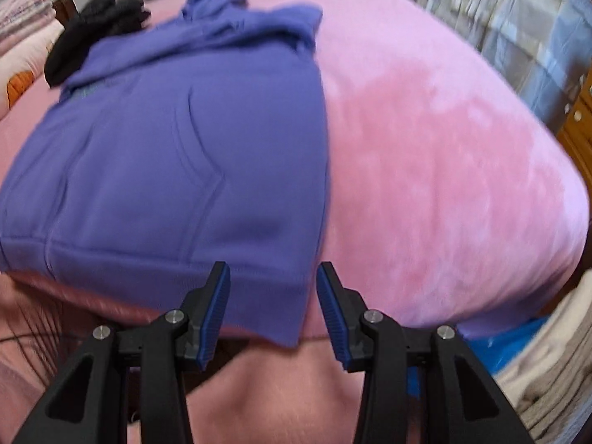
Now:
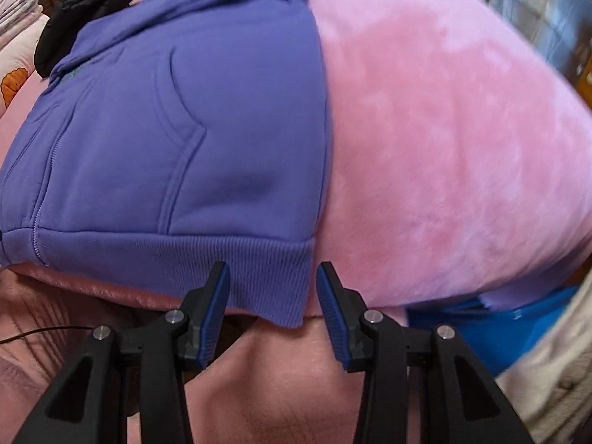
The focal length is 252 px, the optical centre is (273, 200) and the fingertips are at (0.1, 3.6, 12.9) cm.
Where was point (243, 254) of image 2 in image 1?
[254, 285]
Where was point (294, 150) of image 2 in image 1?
[298, 203]
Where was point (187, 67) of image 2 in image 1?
[205, 110]
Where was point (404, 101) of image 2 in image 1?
[391, 161]
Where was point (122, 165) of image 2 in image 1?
[144, 197]
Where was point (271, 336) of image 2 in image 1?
[269, 354]
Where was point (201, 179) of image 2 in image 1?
[219, 220]
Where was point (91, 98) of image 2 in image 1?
[109, 124]
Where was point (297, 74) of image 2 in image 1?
[303, 132]
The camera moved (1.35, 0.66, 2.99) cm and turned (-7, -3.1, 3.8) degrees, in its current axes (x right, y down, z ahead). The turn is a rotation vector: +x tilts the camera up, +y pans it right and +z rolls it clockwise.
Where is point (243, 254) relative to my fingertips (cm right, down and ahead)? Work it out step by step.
Same point in image 1: (254, 285)
Lens distortion: small
Corrected for the turn = (254, 285) rotated by (7, 3.1, -3.8) degrees = (273, 252)
Disparity in x = 273 - 243 = 30 px
Pixels from centre = 273 - 273 = 0 px
Depth = (focal length * move right - pixels from centre * move ahead) / disparity = (252 * 1.35 - 0 * 2.99) / 30 = (340.2 - 0) / 30 = 340.2 / 30 = 11.3 cm
Right of the camera = (x - centre x) * depth / focal length = (243 - 273) * 11.3 / 252 = -1.3 cm
Down from the camera = (y - centre y) * depth / focal length = (254 - 200) * 11.3 / 252 = 2.4 cm
Offset = (right, down, depth) - fingertips = (-1.3, 2.4, 11.3) - (0.1, 3.6, 12.9) = (-1.4, -1.2, -1.6) cm
Would closing now pinch that exact spot? maybe
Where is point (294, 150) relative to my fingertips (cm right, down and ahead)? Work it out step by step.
Same point in image 1: (298, 203)
Lens distortion: small
Corrected for the turn = (298, 203) rotated by (7, 3.1, -3.8) degrees = (311, 170)
Disparity in y = 170 - 150 = 20 px
Pixels from centre = 170 - 200 = -30 px
Depth = (focal length * move down - pixels from centre * move ahead) / disparity = (252 * 0.66 - (-30) * 2.99) / 20 = (166.32 - (-89.7)) / 20 = 256.02 / 20 = 12.8 cm
Right of the camera = (x - centre x) * depth / focal length = (294 - 273) * 12.8 / 252 = 1.1 cm
Down from the camera = (y - centre y) * depth / focal length = (150 - 200) * 12.8 / 252 = -2.5 cm
Offset = (right, down, depth) - fingertips = (1.1, -2.5, 12.8) - (0.1, 3.6, 12.9) = (1.0, -6.1, -0.1) cm
Would closing now pinch that exact spot? no
